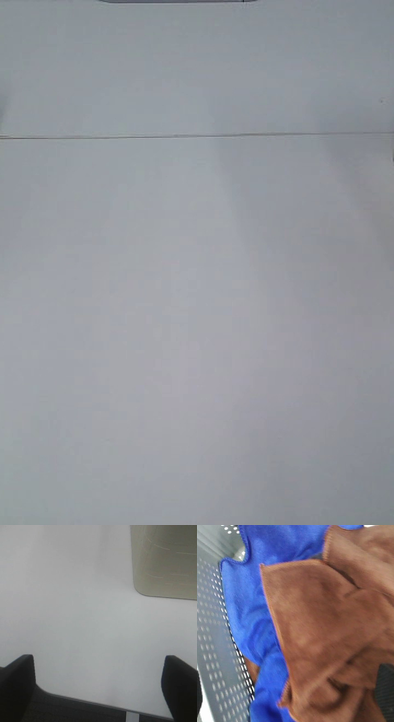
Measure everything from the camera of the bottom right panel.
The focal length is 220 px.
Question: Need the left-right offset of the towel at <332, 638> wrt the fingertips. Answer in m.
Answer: 0.055 m right

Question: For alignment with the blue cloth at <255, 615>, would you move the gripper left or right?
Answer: Left

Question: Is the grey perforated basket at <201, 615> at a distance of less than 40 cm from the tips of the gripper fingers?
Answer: Yes

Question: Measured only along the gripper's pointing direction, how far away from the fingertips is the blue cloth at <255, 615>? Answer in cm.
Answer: 18.1 cm

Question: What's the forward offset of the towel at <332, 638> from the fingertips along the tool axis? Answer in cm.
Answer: 13.1 cm

